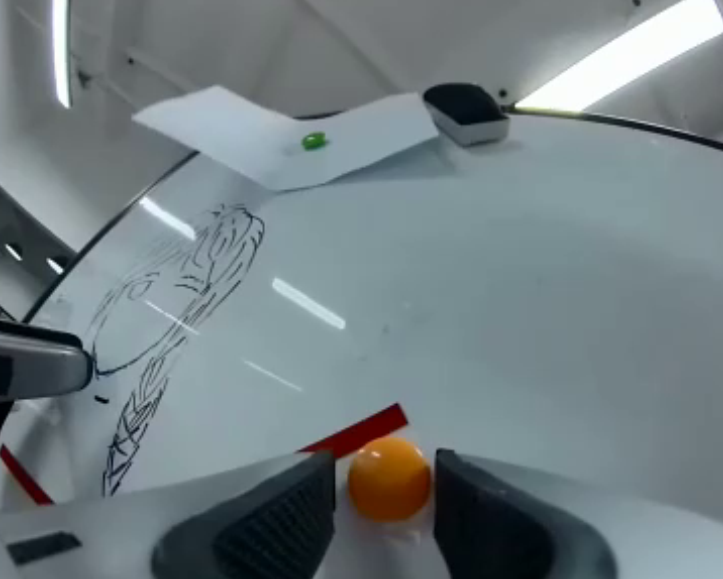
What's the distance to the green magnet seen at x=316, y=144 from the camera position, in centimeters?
33.1 cm.
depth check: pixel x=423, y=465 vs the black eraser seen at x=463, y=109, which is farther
The black eraser seen at x=463, y=109.
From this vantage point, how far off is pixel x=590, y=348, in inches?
4.6 in.
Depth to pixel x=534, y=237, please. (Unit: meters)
0.171 m.
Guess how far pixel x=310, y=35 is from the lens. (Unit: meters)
1.936 m.
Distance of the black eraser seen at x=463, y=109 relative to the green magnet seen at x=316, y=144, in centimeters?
16.5 cm.
